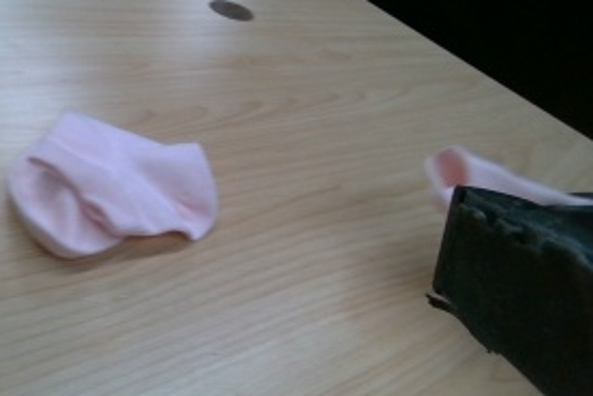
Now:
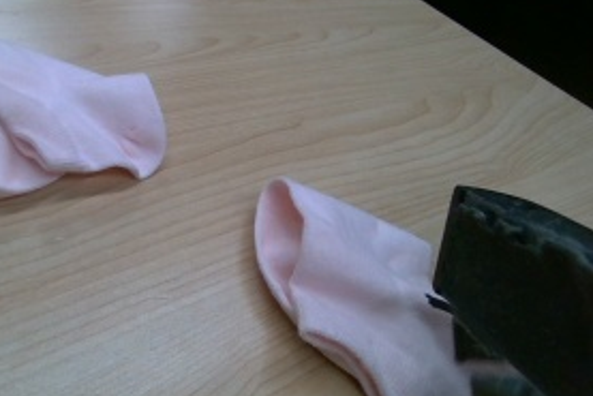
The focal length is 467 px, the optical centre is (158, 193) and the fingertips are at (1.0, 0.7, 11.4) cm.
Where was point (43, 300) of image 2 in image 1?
[112, 353]
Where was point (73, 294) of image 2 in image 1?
[138, 348]
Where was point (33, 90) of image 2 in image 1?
[99, 160]
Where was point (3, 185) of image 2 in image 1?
[74, 246]
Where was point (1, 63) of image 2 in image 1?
[71, 134]
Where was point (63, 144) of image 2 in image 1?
[127, 210]
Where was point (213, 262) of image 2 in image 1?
[261, 320]
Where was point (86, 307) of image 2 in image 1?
[150, 360]
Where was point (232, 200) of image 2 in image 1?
[277, 260]
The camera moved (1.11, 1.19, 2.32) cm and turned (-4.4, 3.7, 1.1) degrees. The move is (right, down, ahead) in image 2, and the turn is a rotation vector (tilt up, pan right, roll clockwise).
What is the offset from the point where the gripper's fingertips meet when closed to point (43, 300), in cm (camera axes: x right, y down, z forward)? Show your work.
Match in image 1: (112, 353)
Lens distortion: small
Corrected for the turn = (112, 353) rotated by (4.4, -3.7, -1.1) degrees = (85, 316)
Parallax in x = 85 - 43 = 42 px
Pixels from centre = 85 - 158 = -73 px
Depth = (focal length * move right - pixels from centre * move ahead) / parallax = (467 * 1.11 - (-73) * 2.32) / 42 = (518.37 - (-169.36)) / 42 = 687.73 / 42 = 16.4 cm
Right of the camera = (x - centre x) * depth / focal length = (43 - 158) * 16.4 / 467 = -4.0 cm
Down from the camera = (y - centre y) * depth / focal length = (300 - 193) * 16.4 / 467 = 3.8 cm
Offset = (right, down, depth) - fingertips = (-4.0, 3.8, 16.4) - (1.0, 0.7, 11.4) = (-5.0, 3.1, 5.0) cm
Would closing now pinch that exact spot? no
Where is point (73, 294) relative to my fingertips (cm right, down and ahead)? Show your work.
Match in image 1: (138, 348)
Lens distortion: small
Corrected for the turn = (138, 348) rotated by (4.4, -3.7, -1.1) degrees = (111, 310)
Parallax in x = 111 - 73 = 38 px
Pixels from centre = 111 - 158 = -47 px
Depth = (focal length * move right - pixels from centre * move ahead) / parallax = (467 * 1.11 - (-47) * 2.32) / 38 = (518.37 - (-109.04)) / 38 = 627.41 / 38 = 16.5 cm
Right of the camera = (x - centre x) * depth / focal length = (73 - 158) * 16.5 / 467 = -3.0 cm
Down from the camera = (y - centre y) * depth / focal length = (294 - 193) * 16.5 / 467 = 3.6 cm
Offset = (right, down, depth) - fingertips = (-3.0, 3.6, 16.5) - (1.0, 0.7, 11.4) = (-4.0, 2.9, 5.1) cm
Would closing now pinch that exact spot? no
